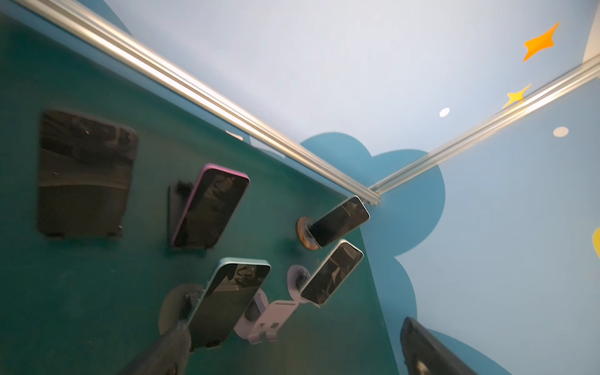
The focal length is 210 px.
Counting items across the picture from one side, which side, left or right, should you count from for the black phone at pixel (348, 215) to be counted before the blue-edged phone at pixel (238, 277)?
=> right
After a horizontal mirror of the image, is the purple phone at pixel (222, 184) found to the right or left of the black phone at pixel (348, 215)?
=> right
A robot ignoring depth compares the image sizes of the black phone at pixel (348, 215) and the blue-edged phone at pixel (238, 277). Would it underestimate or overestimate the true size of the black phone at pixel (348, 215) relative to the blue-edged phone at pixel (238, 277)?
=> underestimate
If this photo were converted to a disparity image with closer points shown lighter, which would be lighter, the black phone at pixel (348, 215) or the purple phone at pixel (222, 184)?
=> the purple phone
